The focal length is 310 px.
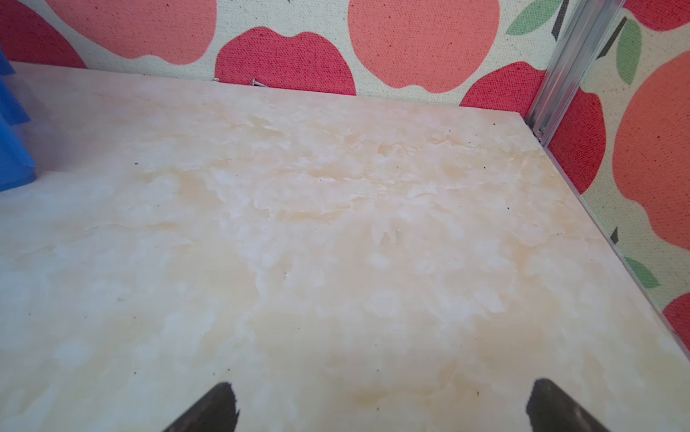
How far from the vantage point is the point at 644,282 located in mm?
267

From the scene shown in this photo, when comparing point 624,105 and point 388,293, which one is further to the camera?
point 624,105

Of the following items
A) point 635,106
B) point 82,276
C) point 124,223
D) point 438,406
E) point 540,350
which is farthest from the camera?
point 635,106

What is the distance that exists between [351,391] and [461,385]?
61 millimetres

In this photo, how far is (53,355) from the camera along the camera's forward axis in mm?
173

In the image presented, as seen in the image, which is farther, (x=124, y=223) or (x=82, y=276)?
(x=124, y=223)

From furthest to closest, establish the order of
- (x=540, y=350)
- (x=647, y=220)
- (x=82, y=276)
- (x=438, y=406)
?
1. (x=647, y=220)
2. (x=82, y=276)
3. (x=540, y=350)
4. (x=438, y=406)

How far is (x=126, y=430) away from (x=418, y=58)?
16.86 inches

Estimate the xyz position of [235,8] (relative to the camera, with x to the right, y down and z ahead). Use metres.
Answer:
(-0.125, -0.226, 0.380)

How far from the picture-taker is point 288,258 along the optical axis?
0.220 metres

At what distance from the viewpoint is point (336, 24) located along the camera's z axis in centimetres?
38.3

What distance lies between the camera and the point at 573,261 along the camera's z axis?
0.736 feet

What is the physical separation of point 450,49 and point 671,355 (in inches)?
14.55

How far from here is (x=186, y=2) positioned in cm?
38.0

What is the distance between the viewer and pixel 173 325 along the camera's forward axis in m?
0.185

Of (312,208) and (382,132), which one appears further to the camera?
(382,132)

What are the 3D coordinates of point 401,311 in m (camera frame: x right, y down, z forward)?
(0.037, 0.058, 0.193)

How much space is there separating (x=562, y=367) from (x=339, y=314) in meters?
0.141

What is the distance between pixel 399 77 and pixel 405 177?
0.639ft

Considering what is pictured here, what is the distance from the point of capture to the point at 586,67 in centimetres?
35.6

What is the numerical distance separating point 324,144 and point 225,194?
107 mm

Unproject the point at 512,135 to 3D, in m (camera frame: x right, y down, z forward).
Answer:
(0.204, -0.092, 0.349)

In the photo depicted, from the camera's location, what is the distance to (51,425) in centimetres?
15.2
